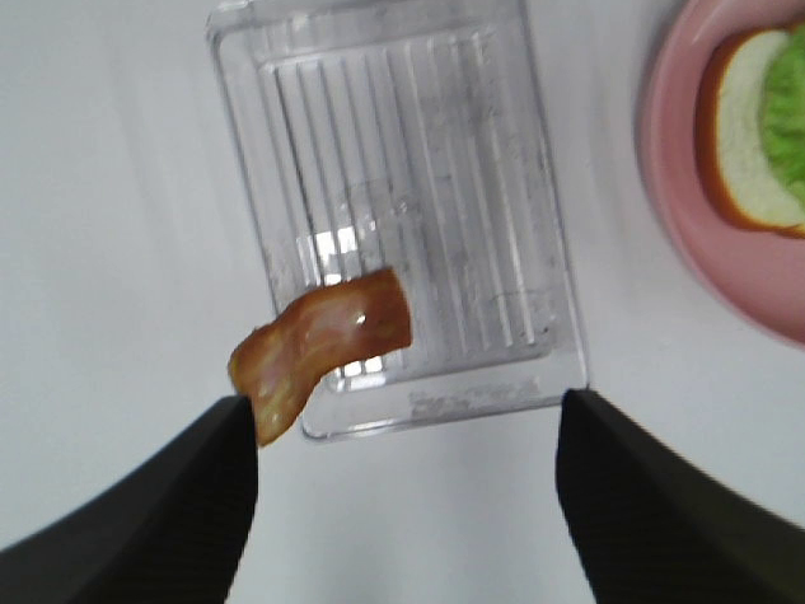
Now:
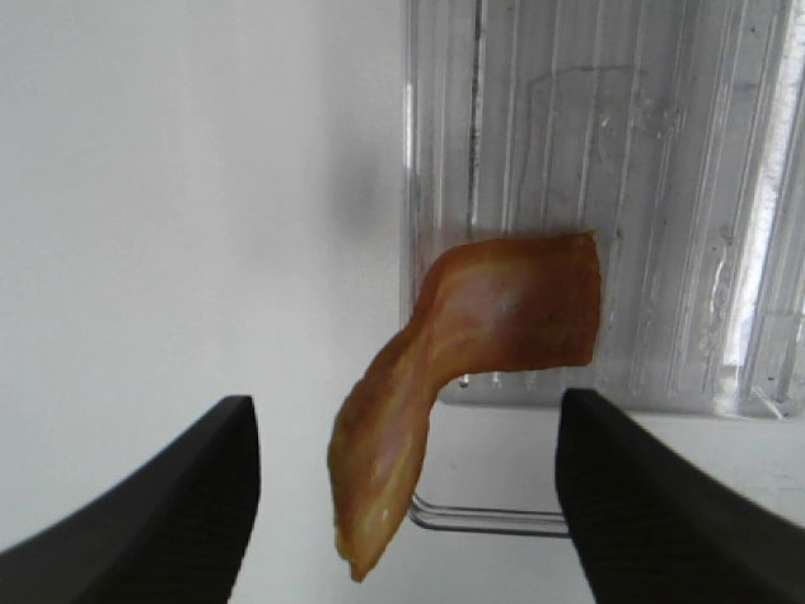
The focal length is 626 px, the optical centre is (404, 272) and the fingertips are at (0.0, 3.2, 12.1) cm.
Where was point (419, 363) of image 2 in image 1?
[288, 344]
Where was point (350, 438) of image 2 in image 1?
[240, 366]
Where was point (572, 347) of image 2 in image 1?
[399, 336]
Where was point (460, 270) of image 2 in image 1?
[318, 303]
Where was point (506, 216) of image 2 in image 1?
[342, 271]
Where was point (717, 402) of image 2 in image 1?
[497, 356]
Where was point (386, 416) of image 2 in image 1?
[264, 362]
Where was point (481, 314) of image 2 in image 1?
[340, 329]
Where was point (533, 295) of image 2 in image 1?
[368, 311]
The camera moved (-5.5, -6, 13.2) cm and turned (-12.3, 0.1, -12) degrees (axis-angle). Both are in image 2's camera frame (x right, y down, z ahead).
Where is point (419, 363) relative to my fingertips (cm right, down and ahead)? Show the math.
Same point in image 1: (288, 344)
Lens distortion: small
Without the rotation = (288, 344) rotated by (12.3, -0.1, 12) degrees = (288, 184)
Shift in y = 184 - 363 = -179 px
Pixels from centre = 184 - 272 = -88 px
Depth = (focal length × move down - pixels from centre × move ahead) / shift = (626 × (-6) - (-88) × 13.2) / (-179) = (-3756 - (-1161.6)) / (-179) = -2594.4 / (-179) = 14.5 cm
Right of the camera = (x - centre x) × depth / focal length = (419 - 404) × 14.5 / 626 = 0.3 cm
Down from the camera = (y - centre y) × depth / focal length = (363 - 272) × 14.5 / 626 = 2.1 cm
From the fingertips = (right, down, depth) - fingertips = (0.3, 2.1, 14.5) - (0.0, 3.2, 12.1) = (0.3, -1.1, 2.4) cm
Between the fingers? no
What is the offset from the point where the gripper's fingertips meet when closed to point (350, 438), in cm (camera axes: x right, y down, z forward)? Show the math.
Same point in image 1: (240, 366)
Lens distortion: small
Without the rotation = (240, 366) rotated by (12.3, -0.1, 12) degrees = (237, 196)
Shift in y = 196 - 438 = -242 px
Pixels from centre = 196 - 272 = -76 px
Depth = (focal length × move down - pixels from centre × move ahead) / shift = (626 × (-6) - (-76) × 13.2) / (-242) = (-3756 - (-1003.2)) / (-242) = -2752.8 / (-242) = 11.4 cm
Right of the camera = (x - centre x) × depth / focal length = (350 - 404) × 11.4 / 626 = -1.0 cm
Down from the camera = (y - centre y) × depth / focal length = (438 - 272) × 11.4 / 626 = 3.0 cm
From the fingertips = (right, down, depth) - fingertips = (-1.0, 3.0, 11.4) - (0.0, 3.2, 12.1) = (-1.0, -0.2, -0.7) cm
Between the fingers? yes
